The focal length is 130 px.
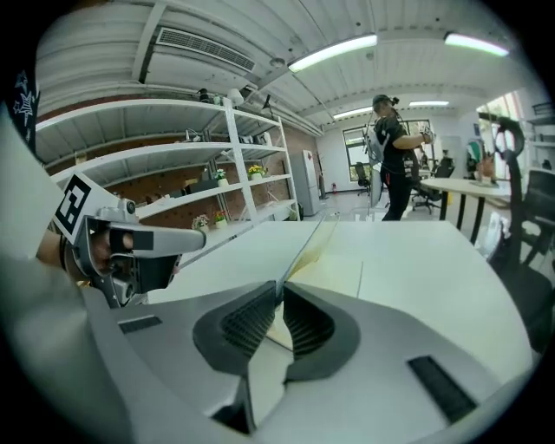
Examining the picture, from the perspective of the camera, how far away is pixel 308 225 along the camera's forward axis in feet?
1.768

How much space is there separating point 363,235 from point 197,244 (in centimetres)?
40.8

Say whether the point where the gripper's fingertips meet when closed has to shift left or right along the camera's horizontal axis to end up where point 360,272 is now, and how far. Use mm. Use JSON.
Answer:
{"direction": "right", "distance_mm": 166}

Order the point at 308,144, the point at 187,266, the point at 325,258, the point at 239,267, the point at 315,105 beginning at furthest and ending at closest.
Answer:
the point at 308,144, the point at 315,105, the point at 187,266, the point at 239,267, the point at 325,258

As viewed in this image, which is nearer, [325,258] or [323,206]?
[325,258]

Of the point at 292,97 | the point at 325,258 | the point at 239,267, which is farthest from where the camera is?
the point at 292,97

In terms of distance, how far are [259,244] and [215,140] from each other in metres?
1.931

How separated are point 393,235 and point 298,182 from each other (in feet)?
8.913

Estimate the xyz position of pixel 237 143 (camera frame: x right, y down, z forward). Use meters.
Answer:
(-0.433, -0.790, 1.218)

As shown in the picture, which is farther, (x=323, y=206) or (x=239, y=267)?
(x=323, y=206)

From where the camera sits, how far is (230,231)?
3.954 ft

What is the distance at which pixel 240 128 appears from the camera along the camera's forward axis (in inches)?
65.28

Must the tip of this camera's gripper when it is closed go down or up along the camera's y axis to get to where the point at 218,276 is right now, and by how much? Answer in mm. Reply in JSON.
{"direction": "down", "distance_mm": 99}

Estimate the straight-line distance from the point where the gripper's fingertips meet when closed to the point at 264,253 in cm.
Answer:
29.1

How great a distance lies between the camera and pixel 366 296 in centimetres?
17.2

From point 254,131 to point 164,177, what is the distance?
148.8cm

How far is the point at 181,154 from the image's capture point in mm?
947

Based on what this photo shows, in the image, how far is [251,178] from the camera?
1532 millimetres

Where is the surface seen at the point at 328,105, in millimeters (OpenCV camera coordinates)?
(1337, -3102, 2770)

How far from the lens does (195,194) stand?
92.1 cm

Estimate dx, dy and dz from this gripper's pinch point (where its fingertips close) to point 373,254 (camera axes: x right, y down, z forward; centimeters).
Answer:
(22.5, 2.8, 15.4)

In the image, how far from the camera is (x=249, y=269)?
0.326 meters

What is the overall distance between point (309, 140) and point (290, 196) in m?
2.832

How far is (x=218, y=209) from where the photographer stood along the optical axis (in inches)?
68.19

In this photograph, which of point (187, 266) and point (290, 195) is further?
point (290, 195)

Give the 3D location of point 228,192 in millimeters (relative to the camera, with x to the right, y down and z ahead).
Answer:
(-752, -411, 1867)

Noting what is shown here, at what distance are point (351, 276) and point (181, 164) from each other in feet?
5.840
